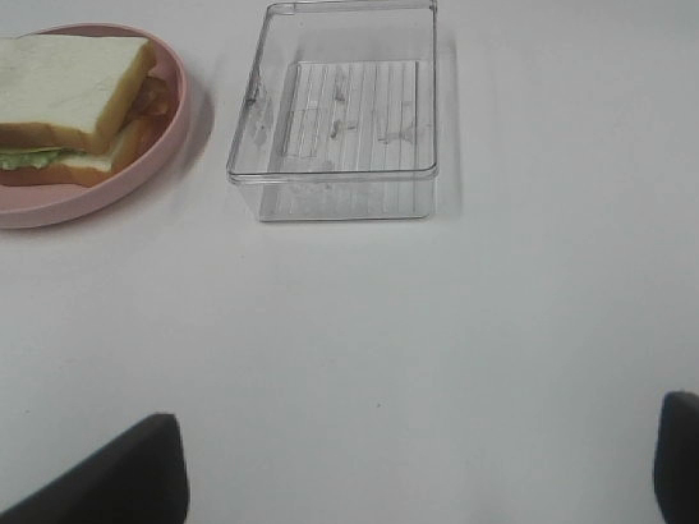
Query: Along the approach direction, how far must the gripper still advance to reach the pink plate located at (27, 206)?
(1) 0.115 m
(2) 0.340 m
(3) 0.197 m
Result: 2
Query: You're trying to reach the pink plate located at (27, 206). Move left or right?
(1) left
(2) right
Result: 1
